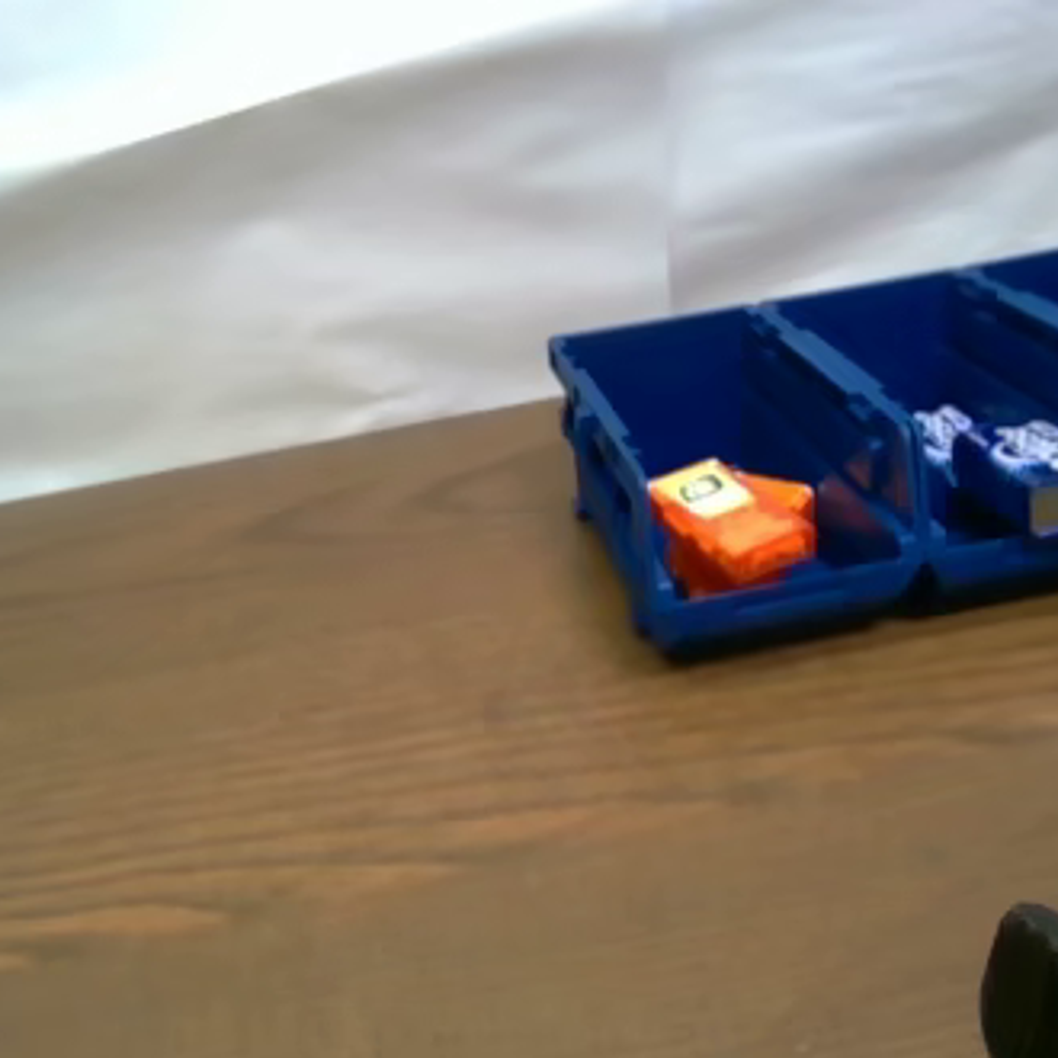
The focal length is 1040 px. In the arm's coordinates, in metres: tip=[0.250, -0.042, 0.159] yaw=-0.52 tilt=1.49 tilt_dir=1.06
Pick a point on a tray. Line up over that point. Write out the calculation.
Tray: at (774, 610)
Going straight down, the gripper lands: below the picture
Gap right in the picture: about 0.081 m
Gap up in the picture: about 0.259 m
Picture right, in the arm's axes = (cos(yaw), sin(yaw)) = (cos(-0.52), sin(-0.52)) = (0.868, -0.497)
Picture up, in the arm's axes = (-sin(yaw), cos(yaw)) = (0.497, 0.868)
Move = gap right * picture right + gap up * picture up = 0.081 * (0.868, -0.497) + 0.259 * (0.497, 0.868) = (0.199, 0.185) m
Goal = tip + move = (0.250, -0.042) + (0.199, 0.185) = (0.449, 0.143) m
Length of the move = sqrt(0.199^2 + 0.185^2) = 0.272 m
Lined up already (within 0.02 m)? 0.272 >= 0.02, so no
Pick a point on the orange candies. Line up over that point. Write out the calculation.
Orange candies: at (732, 520)
Going straight down, the gripper lands: below the picture
Gap right in the picture: about 0.070 m
Gap up in the picture: about 0.292 m
Picture right, in the arm's axes = (cos(yaw), sin(yaw)) = (cos(-0.52), sin(-0.52)) = (0.868, -0.497)
Picture up, in the arm's axes = (-sin(yaw), cos(yaw)) = (0.497, 0.868)
Move = gap right * picture right + gap up * picture up = 0.070 * (0.868, -0.497) + 0.292 * (0.497, 0.868) = (0.206, 0.219) m
Goal = tip + move = (0.250, -0.042) + (0.206, 0.219) = (0.456, 0.177) m
Length of the move = sqrt(0.206^2 + 0.219^2) = 0.301 m
Lined up already (within 0.02 m)? 0.301 >= 0.02, so no
